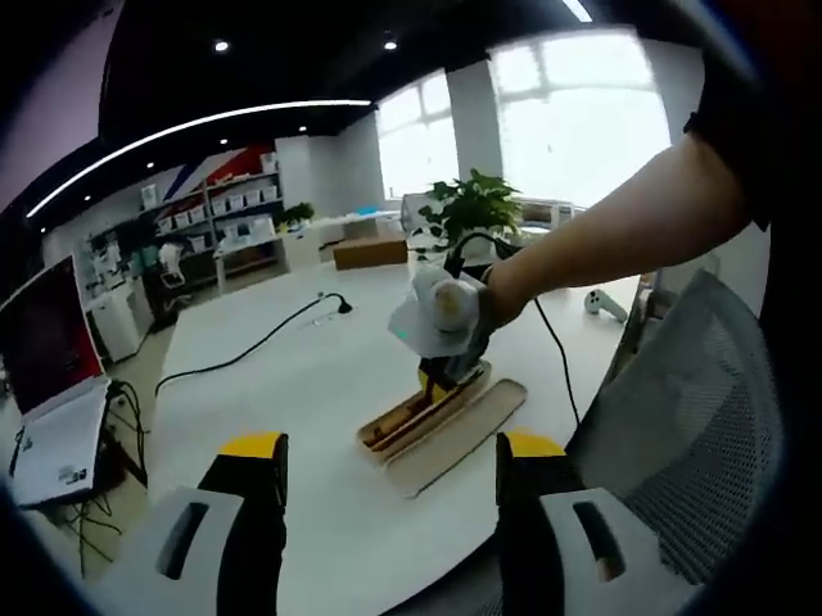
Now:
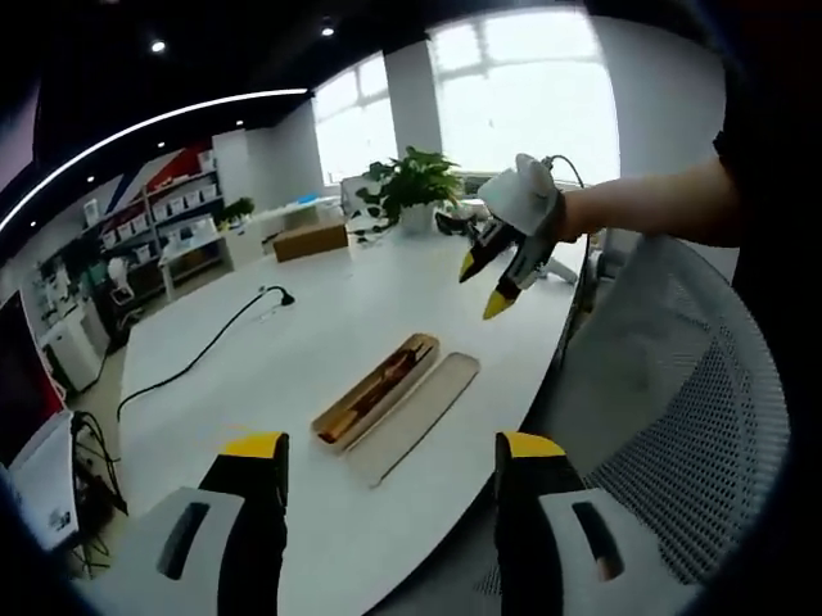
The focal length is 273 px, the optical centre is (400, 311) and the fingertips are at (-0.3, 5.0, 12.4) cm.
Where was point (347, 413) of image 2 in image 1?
[394, 426]
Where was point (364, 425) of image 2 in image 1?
[408, 439]
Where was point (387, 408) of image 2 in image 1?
[433, 426]
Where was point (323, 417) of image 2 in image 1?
[369, 426]
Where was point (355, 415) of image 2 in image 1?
[401, 427]
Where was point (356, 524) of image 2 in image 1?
[386, 532]
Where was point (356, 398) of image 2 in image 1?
[403, 411]
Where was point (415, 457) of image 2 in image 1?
[455, 474]
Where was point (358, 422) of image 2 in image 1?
[403, 436]
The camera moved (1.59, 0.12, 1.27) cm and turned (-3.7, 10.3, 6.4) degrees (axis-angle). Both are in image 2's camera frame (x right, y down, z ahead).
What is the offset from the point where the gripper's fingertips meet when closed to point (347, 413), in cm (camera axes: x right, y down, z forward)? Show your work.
Same point in image 1: (394, 426)
Lens distortion: too large to triangulate
Depth ≈ 33.7 cm
Right of the camera ≈ -7.0 cm
Down from the camera ≈ 13.5 cm
Offset = (right, down, depth) − fingertips = (-7.0, 13.5, 33.7) − (-0.3, 5.0, 12.4) = (-6.7, 8.5, 21.3) cm
If I closed now, would that point be between the fingertips? no
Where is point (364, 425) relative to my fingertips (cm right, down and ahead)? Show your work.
Same point in image 1: (408, 439)
Lens distortion: small
Without the rotation = (408, 439) rotated by (3.7, -10.3, -6.4) degrees = (372, 420)
Disparity in x = 372 − 364 = 8 px, too small to triangulate
Depth ≈ 32.3 cm
Right of the camera ≈ -4.6 cm
Down from the camera ≈ 14.5 cm
Offset = (right, down, depth) − fingertips = (-4.6, 14.5, 32.3) − (-0.3, 5.0, 12.4) = (-4.3, 9.5, 19.9) cm
If I closed now, would that point be between the fingertips? no
